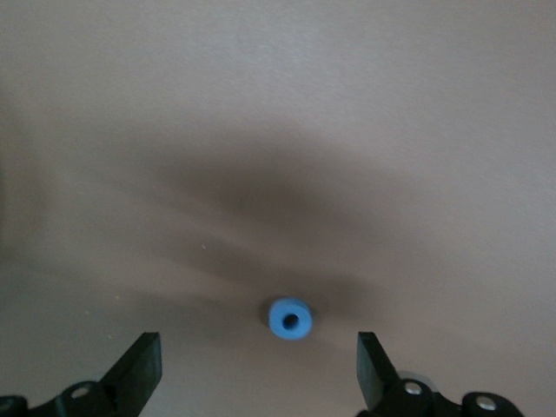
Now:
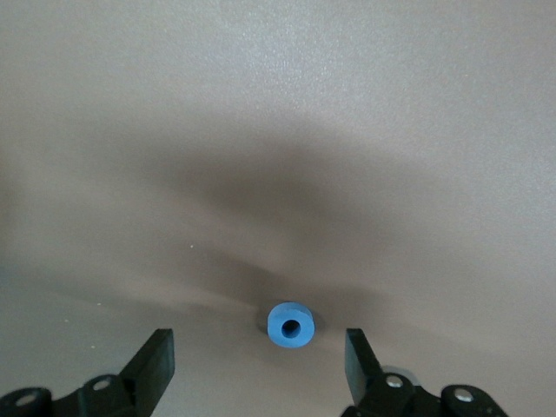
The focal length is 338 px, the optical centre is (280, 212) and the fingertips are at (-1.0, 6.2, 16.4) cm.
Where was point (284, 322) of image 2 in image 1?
[284, 316]
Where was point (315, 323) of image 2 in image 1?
[313, 317]
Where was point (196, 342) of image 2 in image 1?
[201, 334]
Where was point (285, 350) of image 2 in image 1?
[285, 342]
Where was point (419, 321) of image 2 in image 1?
[409, 315]
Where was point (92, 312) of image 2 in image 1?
[109, 304]
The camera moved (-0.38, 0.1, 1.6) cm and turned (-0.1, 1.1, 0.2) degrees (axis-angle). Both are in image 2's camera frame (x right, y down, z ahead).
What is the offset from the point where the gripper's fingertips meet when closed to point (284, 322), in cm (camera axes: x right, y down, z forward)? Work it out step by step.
Match in image 1: (284, 316)
Lens distortion: small
Without the rotation = (284, 316) rotated by (0.1, -1.1, -0.2) degrees = (278, 315)
Parallax in y = 315 - 322 = -7 px, too small to triangulate
Depth by eye: about 18.1 cm
Right of the camera = (x - centre x) * depth / focal length = (284 - 280) * 18.1 / 338 = 0.2 cm
Down from the camera = (y - centre y) * depth / focal length = (322 - 212) * 18.1 / 338 = 5.9 cm
From the fingertips = (right, down, depth) - fingertips = (0.2, 5.9, 18.1) - (-1.0, 6.2, 16.4) = (1.2, -0.3, 1.7) cm
Between the fingers? no
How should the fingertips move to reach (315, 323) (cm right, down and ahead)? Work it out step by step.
Match in image 1: (313, 317)
Lens distortion: small
Without the rotation = (313, 317) rotated by (0.1, -1.1, -0.2) degrees = (307, 316)
Parallax in x = 307 - 315 = -8 px, too small to triangulate
Depth by eye: about 18.7 cm
Right of the camera = (x - centre x) * depth / focal length = (315 - 280) * 18.7 / 338 = 1.9 cm
Down from the camera = (y - centre y) * depth / focal length = (323 - 212) * 18.7 / 338 = 6.1 cm
From the fingertips = (right, down, depth) - fingertips = (1.9, 6.1, 18.7) - (-1.0, 6.2, 16.4) = (2.9, -0.1, 2.3) cm
Between the fingers? no
